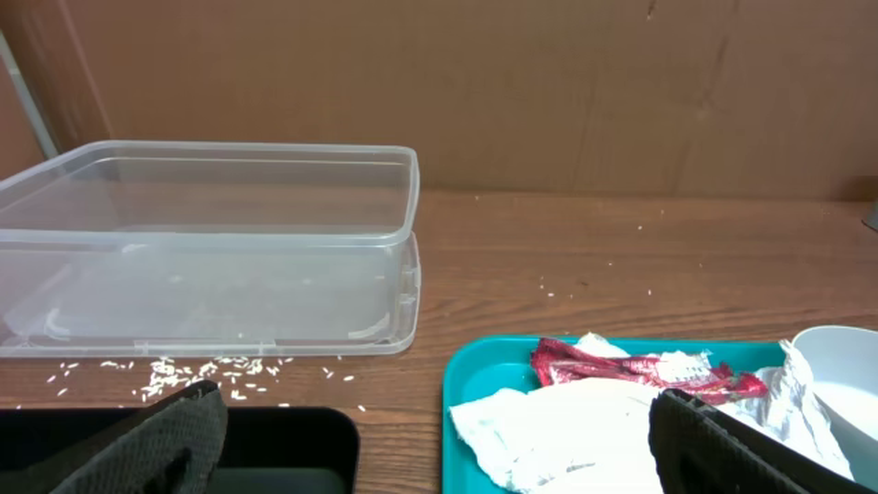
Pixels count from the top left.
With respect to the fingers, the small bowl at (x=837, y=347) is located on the right.
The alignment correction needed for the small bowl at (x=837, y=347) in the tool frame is 0.28 metres to the right and 0.13 metres down.
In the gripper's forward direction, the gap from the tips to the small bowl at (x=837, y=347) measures 0.18 metres.
